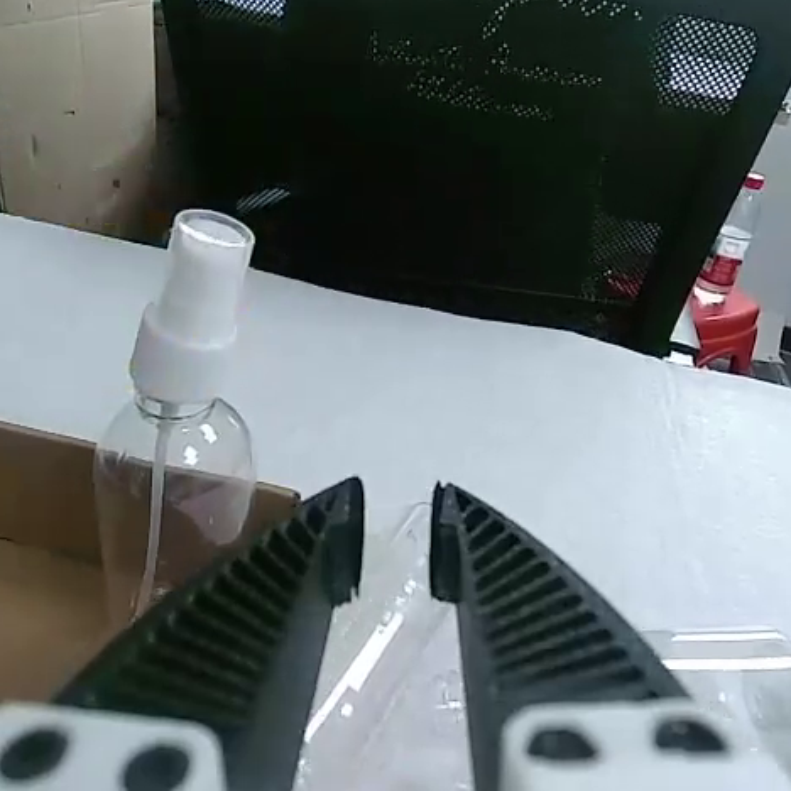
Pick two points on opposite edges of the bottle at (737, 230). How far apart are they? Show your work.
True size ≈ 20.9 cm
Opposite edges: (706, 303), (762, 174)
Size in pixels = √((762 − 706)² + (303 − 174)²) = 141 px
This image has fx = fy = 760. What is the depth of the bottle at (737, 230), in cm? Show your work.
Depth = focal length × true size ÷ size in pixels = 760 × 20.9 ÷ 141 = 112.7 cm
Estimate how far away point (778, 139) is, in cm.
162.3
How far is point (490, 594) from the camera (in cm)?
10.4
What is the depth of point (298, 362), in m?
0.394
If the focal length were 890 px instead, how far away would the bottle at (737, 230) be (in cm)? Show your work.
Depth = focal length × true size ÷ size in pixels = 890 × 20.9 ÷ 141 = 131.9 cm
